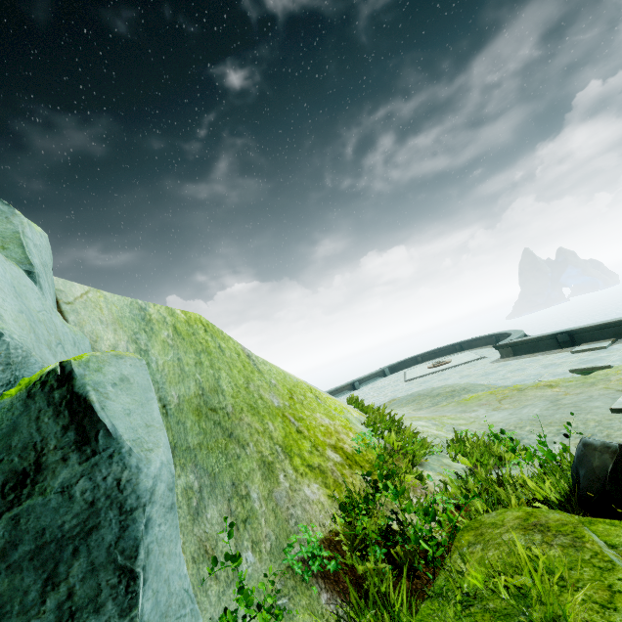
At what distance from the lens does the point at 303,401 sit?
564cm

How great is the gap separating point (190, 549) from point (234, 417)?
1.59 m

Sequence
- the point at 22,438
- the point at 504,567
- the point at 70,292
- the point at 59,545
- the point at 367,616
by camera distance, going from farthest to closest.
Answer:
the point at 70,292, the point at 367,616, the point at 22,438, the point at 59,545, the point at 504,567

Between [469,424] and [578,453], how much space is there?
583 centimetres

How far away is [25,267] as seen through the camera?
373 centimetres

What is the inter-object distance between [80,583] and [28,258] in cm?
357

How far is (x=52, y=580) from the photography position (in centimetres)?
208

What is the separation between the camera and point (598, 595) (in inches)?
66.9

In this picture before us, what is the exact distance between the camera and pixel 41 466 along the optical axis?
2.30 metres

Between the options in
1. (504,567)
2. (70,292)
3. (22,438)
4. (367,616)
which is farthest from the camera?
(70,292)

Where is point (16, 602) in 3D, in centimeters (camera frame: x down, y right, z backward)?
(187, -189, -200)

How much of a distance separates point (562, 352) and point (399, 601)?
17.2 meters

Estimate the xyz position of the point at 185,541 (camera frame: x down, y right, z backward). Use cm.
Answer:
(245, -133, -332)

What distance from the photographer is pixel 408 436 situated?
5749 mm

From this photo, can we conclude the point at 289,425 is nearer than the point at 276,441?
No

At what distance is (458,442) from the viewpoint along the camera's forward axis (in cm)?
639

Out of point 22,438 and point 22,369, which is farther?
point 22,369

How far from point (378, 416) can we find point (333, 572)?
10.8 ft

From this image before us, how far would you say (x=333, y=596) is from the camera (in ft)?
9.89

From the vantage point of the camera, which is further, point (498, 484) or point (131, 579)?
point (498, 484)

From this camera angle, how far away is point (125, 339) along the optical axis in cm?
473

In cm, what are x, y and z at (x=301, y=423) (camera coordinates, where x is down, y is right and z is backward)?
(182, -15, -499)

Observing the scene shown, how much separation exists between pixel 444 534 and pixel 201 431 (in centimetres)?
313
